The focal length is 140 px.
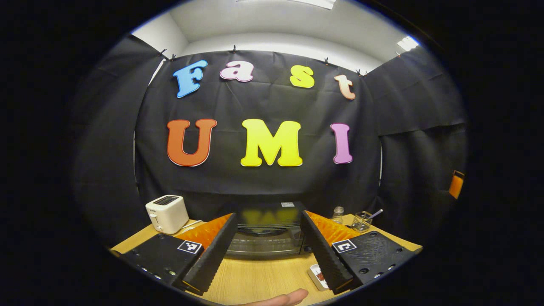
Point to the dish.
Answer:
[316,274]

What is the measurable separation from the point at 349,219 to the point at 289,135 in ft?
2.091

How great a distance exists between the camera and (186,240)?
64 millimetres

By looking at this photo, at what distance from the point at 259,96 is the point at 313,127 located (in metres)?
0.382

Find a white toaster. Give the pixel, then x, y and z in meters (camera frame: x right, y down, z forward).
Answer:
(167, 213), at (-0.400, 0.255, 0.365)

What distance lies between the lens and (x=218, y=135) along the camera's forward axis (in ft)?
2.159

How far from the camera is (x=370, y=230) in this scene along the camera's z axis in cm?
41.8

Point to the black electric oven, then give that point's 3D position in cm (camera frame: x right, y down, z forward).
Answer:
(268, 232), at (-0.6, 23.0, 30.7)

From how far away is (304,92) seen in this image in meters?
0.789

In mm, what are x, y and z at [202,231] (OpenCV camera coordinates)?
(-59, 75, 90)

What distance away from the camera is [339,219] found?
405 millimetres

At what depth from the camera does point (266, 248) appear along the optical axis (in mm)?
328

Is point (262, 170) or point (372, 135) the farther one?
point (372, 135)

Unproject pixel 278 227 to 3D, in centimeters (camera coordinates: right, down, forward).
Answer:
(2.0, 21.2, 31.0)

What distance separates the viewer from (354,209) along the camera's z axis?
767 mm

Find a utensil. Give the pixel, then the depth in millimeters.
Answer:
(362,220), 428 millimeters

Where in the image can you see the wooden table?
[254, 278]

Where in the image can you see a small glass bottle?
(337, 214)

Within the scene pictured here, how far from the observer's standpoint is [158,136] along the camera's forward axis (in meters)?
0.562

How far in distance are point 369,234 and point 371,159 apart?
98.6 cm

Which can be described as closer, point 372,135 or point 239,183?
point 239,183

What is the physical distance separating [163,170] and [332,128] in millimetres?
1024

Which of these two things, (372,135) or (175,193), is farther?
(372,135)
